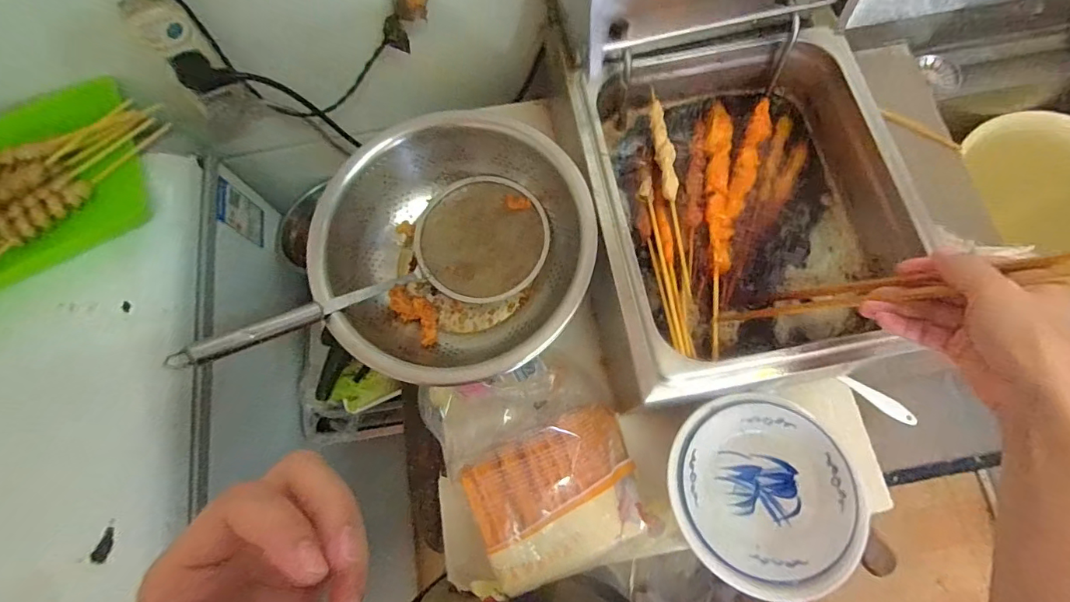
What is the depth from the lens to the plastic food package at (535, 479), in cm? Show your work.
Edge pixels: (501, 376), (551, 582)
Actual size parallel to the image plane ≈ 21.5 cm
Apparent size = √((551 - 501)² + (582 - 376)²) = 212 px
Focal length ≈ 490 px
Depth = focal length × actual size / apparent size = 490 × 21.5 / 212 = 49.7 cm
